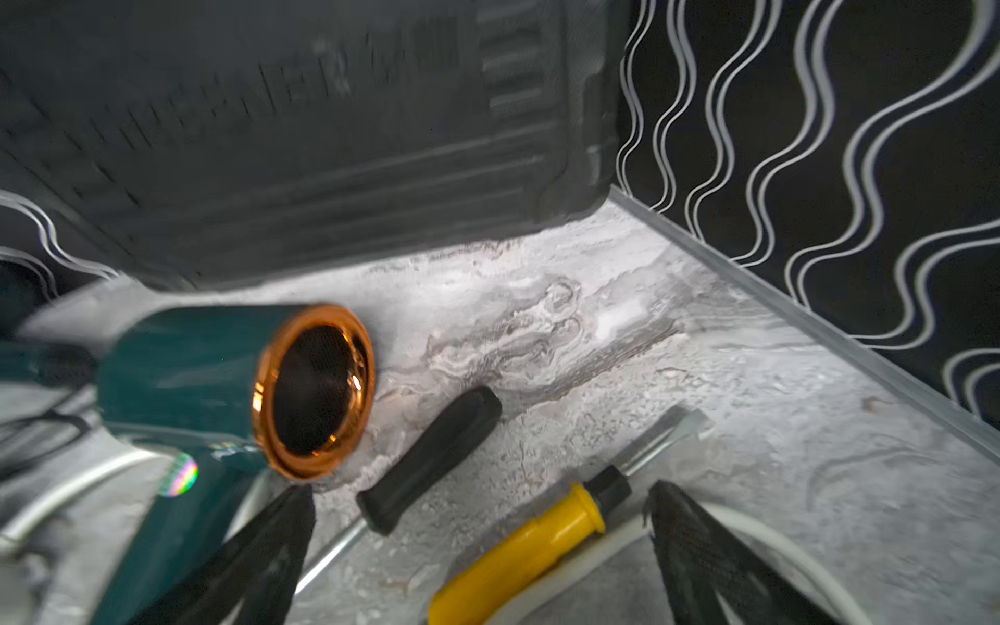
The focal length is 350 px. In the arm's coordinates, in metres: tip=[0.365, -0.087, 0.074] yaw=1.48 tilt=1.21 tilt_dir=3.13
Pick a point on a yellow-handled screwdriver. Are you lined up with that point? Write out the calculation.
Yellow-handled screwdriver: pixel (530, 547)
Going straight down, the gripper lands at: (523, 548)
Offset right in the image ≈ 0.002 m
Offset up in the image ≈ 0.000 m
Image right, in the arm's axes = (cos(yaw), sin(yaw)) = (cos(1.48), sin(1.48)) = (0.091, 0.996)
Image up, in the arm's axes = (-sin(yaw), cos(yaw)) = (-0.996, 0.091)
Move = offset right × image right + offset up × image up = 0.002 × (0.091, 0.996) + 0.000 × (-0.996, 0.091) = (0.000, 0.002) m
Goal = tip + move = (0.365, -0.087) + (0.000, 0.002) = (0.365, -0.085) m
Distance to move = √(0.000² + 0.002²) = 0.002 m
Lined up (within 0.02 m)? 0.002 < 0.02, so yes
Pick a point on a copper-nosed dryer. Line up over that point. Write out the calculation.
Copper-nosed dryer: pixel (189, 369)
Going straight down, the gripper lands at: (523, 548)
Offset right in the image ≈ -0.129 m
Offset up in the image ≈ 0.052 m
Image right, in the arm's axes = (cos(yaw), sin(yaw)) = (cos(1.48), sin(1.48)) = (0.091, 0.996)
Image up, in the arm's axes = (-sin(yaw), cos(yaw)) = (-0.996, 0.091)
Move = offset right × image right + offset up × image up = -0.129 × (0.091, 0.996) + 0.052 × (-0.996, 0.091) = (-0.064, -0.124) m
Goal = tip + move = (0.365, -0.087) + (-0.064, -0.124) = (0.301, -0.211) m
Distance to move = √((-0.064)² + (-0.124)²) = 0.140 m
Lined up before moving (within 0.02 m)? 0.140 ≥ 0.02, so no
